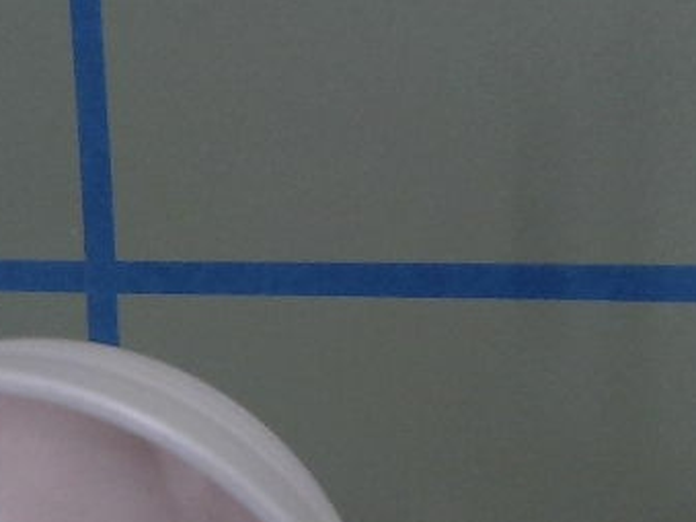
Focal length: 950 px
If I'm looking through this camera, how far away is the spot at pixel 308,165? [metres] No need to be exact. approx. 0.27 metres
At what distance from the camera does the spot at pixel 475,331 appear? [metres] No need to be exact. approx. 0.27 metres
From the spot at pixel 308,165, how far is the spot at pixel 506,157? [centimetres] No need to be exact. approx. 6 centimetres
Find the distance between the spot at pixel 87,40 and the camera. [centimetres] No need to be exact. approx. 28 centimetres
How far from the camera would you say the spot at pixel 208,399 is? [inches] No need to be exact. approx. 7 inches
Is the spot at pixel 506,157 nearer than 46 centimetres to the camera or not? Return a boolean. true
